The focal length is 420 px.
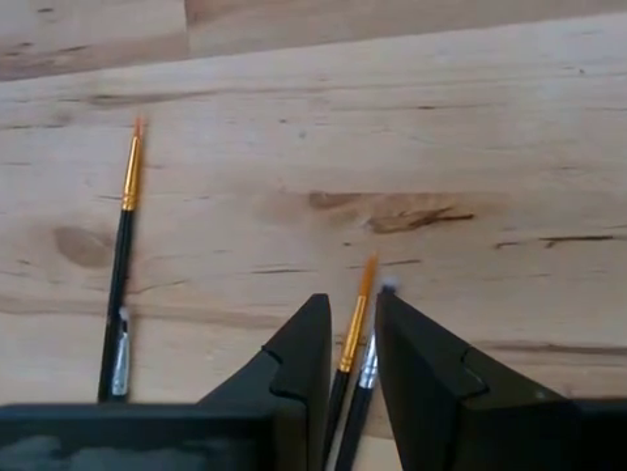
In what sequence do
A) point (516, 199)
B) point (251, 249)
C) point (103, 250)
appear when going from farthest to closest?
point (103, 250) → point (251, 249) → point (516, 199)

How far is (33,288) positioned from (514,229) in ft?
0.63

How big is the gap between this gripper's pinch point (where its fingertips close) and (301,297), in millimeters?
39

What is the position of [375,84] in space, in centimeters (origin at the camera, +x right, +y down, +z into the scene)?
(1.8, -4.3, 12.0)

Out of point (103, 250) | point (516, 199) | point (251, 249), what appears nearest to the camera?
point (516, 199)

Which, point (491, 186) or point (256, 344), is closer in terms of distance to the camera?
point (491, 186)

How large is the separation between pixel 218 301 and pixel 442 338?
9.8 centimetres

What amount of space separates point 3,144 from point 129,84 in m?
0.07

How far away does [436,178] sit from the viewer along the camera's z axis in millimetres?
121

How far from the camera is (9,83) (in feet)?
0.53

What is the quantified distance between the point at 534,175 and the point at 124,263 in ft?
0.47

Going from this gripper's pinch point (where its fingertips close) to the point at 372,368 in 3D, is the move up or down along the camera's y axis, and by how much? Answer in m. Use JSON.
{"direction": "down", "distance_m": 0.026}

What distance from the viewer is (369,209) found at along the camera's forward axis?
0.13m

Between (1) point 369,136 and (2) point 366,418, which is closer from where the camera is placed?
(1) point 369,136

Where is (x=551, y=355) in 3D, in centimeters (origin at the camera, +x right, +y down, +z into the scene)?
(7.0, 3.5, 12.3)

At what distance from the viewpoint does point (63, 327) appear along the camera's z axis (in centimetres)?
18.5

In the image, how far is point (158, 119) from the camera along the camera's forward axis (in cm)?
14.5

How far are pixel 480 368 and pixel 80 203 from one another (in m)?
0.16

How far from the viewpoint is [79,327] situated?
0.18 metres

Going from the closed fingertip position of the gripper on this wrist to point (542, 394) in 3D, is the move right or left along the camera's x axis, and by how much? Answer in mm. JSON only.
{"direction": "right", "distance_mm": 19}

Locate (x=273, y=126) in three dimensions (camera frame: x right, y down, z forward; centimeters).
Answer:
(-1.2, -3.4, 13.2)

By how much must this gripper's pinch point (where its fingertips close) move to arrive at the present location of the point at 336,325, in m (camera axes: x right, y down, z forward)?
(-0.004, 0.012, 0.034)

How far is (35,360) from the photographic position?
0.20m

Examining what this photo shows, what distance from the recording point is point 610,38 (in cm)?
10.0

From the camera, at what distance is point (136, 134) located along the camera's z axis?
149mm

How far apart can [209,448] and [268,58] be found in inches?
4.59
